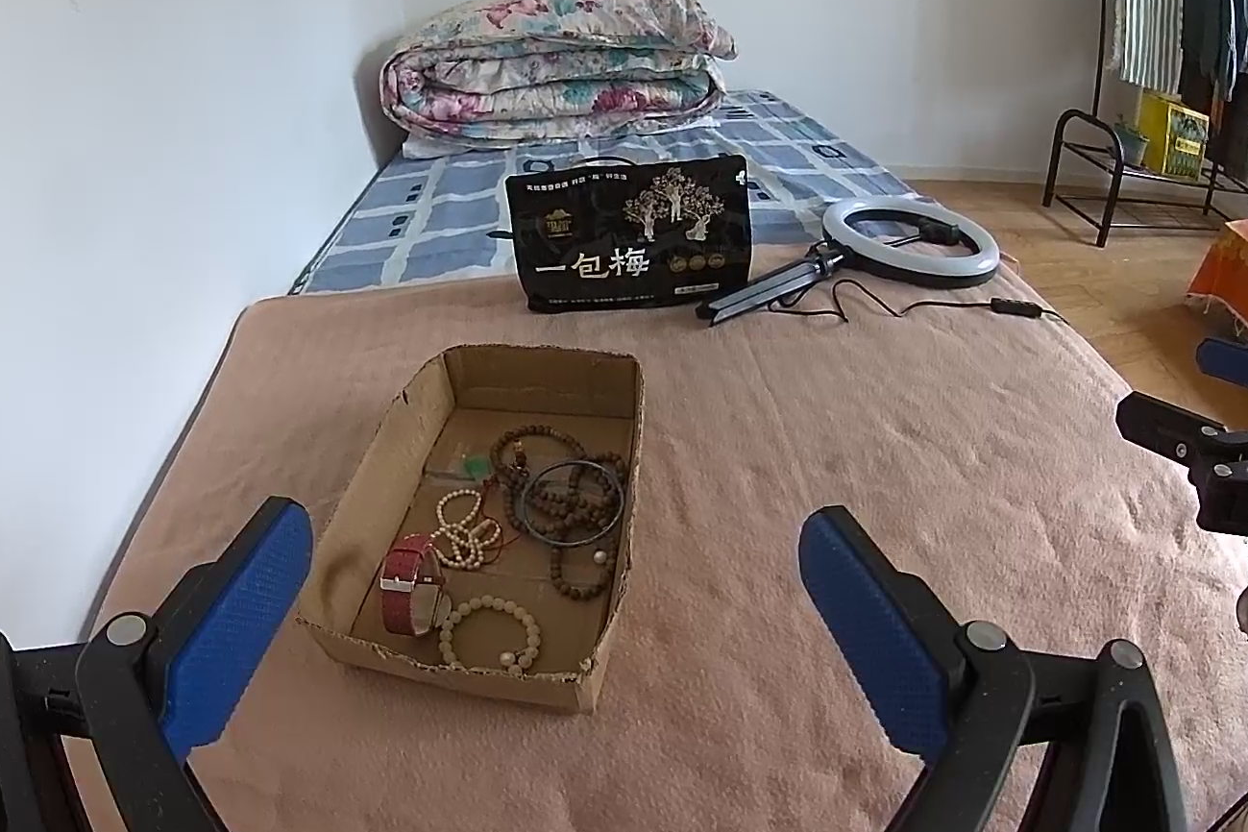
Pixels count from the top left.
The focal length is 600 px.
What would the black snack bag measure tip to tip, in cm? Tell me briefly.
Probably 23.5cm.
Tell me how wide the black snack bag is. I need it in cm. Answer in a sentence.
It's about 14.8cm across.
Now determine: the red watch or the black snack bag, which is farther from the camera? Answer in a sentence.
That's the black snack bag.
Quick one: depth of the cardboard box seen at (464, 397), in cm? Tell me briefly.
About 49.4cm.
